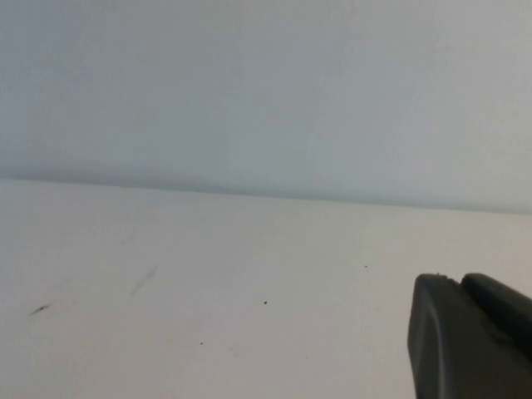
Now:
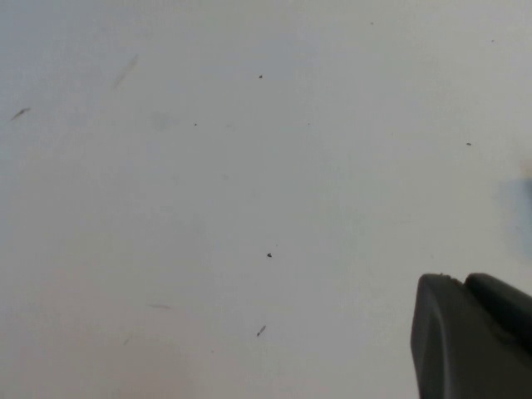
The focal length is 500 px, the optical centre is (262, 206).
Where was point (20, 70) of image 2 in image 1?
[47, 267]
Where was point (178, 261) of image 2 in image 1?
out of view
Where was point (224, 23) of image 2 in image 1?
[236, 249]
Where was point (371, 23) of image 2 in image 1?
[366, 268]
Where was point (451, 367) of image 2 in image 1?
on the gripper
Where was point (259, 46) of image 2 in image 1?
[266, 275]
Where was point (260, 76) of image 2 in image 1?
[265, 303]
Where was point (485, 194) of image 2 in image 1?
out of view
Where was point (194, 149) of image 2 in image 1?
[197, 368]
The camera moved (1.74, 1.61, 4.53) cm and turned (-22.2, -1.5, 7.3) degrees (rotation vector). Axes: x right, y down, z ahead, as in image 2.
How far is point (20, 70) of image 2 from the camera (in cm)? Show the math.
In image 1: (47, 267)
Lens distortion: small
Corrected for the turn = (47, 267) rotated by (22.2, 1.5, -7.3) degrees = (56, 98)
Shift in x = 56 − 20 = 36 px
Pixels from centre = 56 − 262 = -206 px
Depth = (focal length × move right − pixels from centre × move ahead) ÷ shift = (500 × 1.74 − (-206) × 4.53) ÷ 36 = (870 − (-933.18)) ÷ 36 = 1803.18 ÷ 36 = 50.1 cm
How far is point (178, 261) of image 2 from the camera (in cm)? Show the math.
In image 1: out of view, so can't triangulate
Estimated depth ≈ 29.8 cm
